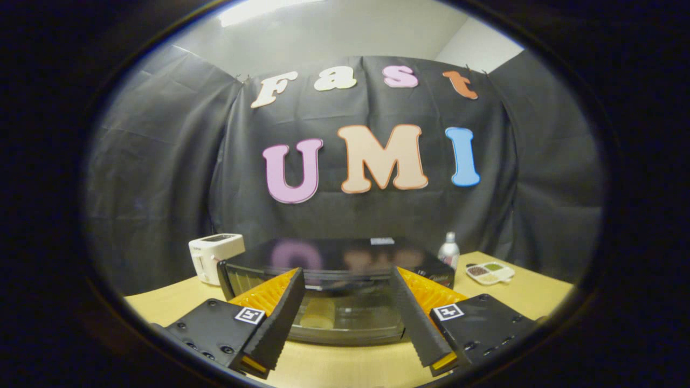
Which one is farther, camera-wise: the handle located at 345,284 or the white bottle located at 448,250? Answer: The white bottle.
How far do you reckon pixel 248,220 is from pixel 355,294? Answer: 734 mm.
Depth order question: does the white pop-up toaster located at 215,256 come after pixel 248,220 going away from the camera? Yes or no? Answer: No.
Tell me the distance between the camera and pixel 355,294. Answer: 184 mm.
camera distance: pixel 450,245 less than pixel 261,122? Yes or no? Answer: Yes.
Find the distance between pixel 351,126 and the camera. Answer: 679 mm.
Range to pixel 427,323? Answer: 59 mm.
What's the z-distance of pixel 380,138 from the camera? Answer: 665 mm.
